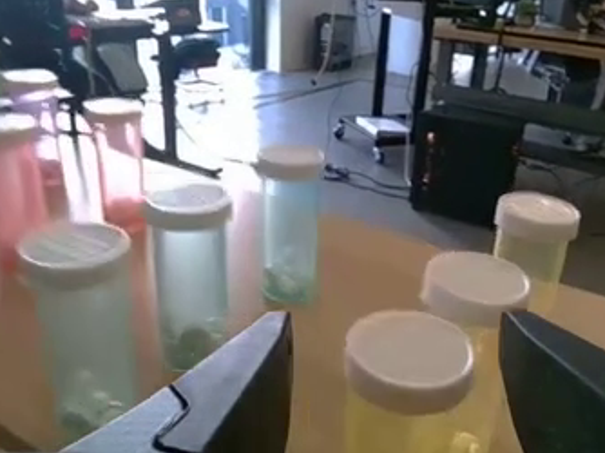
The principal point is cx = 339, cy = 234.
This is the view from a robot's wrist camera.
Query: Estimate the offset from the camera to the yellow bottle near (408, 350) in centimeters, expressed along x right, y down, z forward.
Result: (1.2, 2.3, 11.7)
